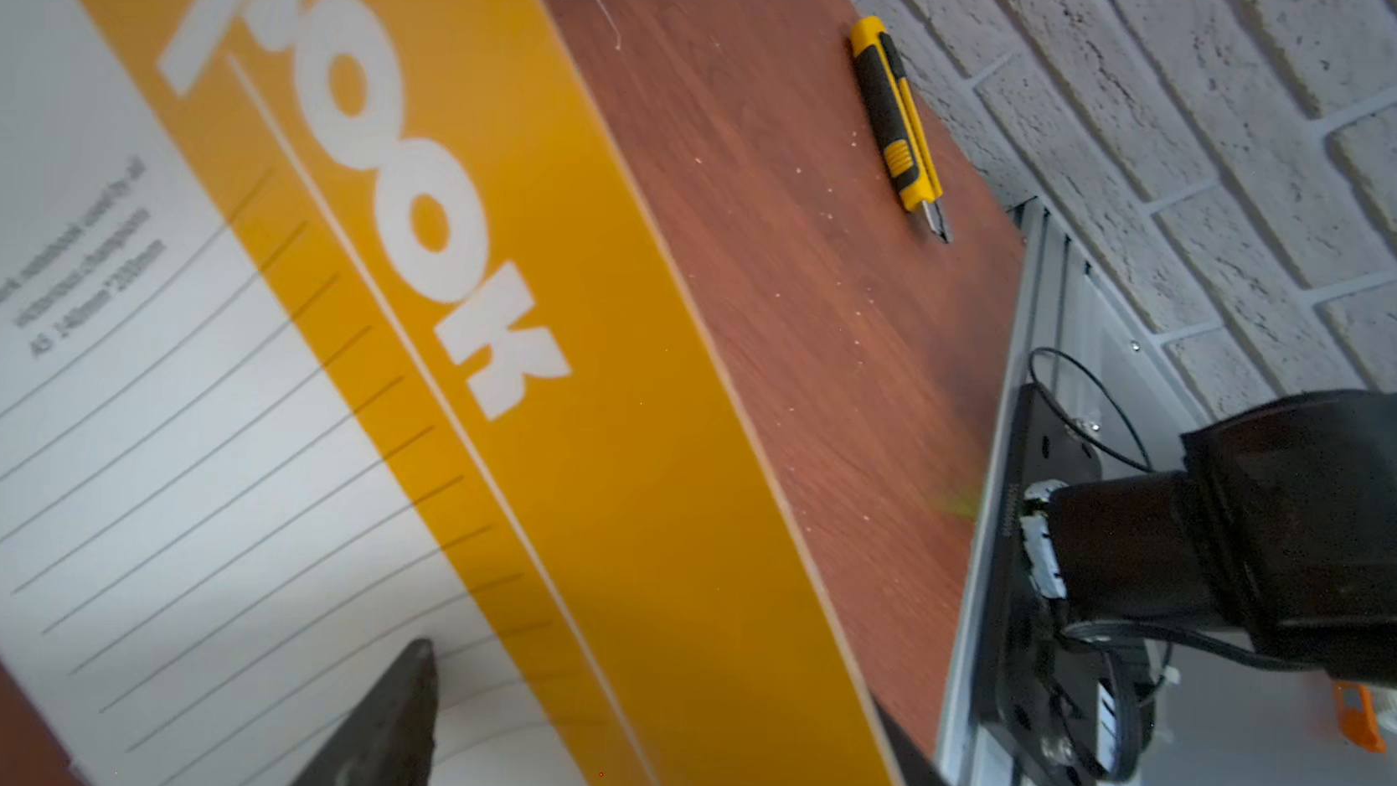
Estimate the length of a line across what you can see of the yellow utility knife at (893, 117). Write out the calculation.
True size: about 13.9 cm
Edges: (863, 18), (928, 232)
Size in the image = sqrt((928 - 863)^2 + (232 - 18)^2) = 224 px
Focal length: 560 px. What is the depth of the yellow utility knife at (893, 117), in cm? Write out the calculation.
Distance = focal length * true size / size in the image = 560 * 13.9 / 224 = 34.8 cm
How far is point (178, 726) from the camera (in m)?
0.104
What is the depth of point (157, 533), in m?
0.107
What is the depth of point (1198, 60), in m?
0.379
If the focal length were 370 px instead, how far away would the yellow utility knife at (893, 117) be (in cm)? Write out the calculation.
Distance = focal length * true size / size in the image = 370 * 13.9 / 224 = 23.0 cm
